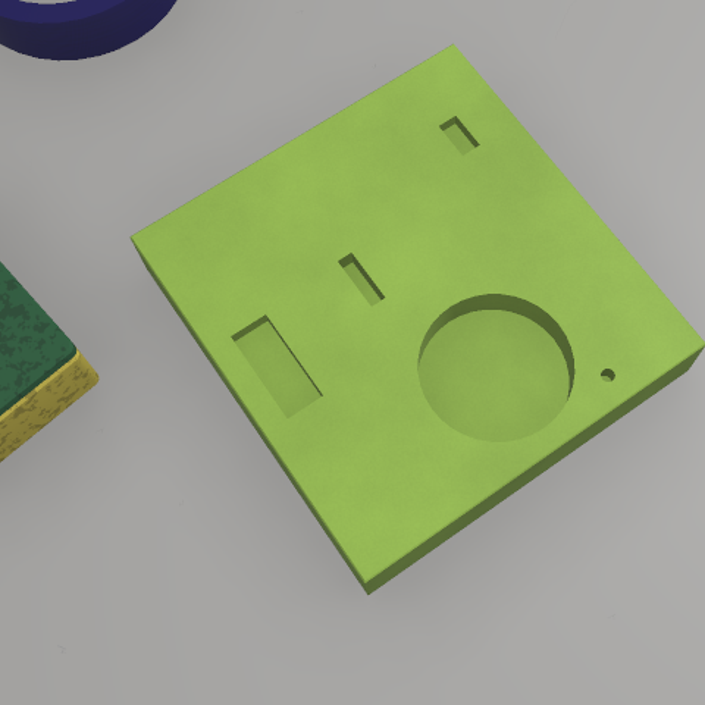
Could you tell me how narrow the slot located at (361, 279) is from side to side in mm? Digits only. 6
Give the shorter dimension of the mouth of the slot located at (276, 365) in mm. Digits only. 14
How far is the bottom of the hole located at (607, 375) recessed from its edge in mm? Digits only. 7
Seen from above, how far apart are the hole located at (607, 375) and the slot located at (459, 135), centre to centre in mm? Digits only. 102
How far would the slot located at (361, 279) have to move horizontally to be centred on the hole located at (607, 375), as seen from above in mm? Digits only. 89
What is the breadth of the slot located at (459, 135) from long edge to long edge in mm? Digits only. 8
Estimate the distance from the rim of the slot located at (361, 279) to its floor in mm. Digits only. 8
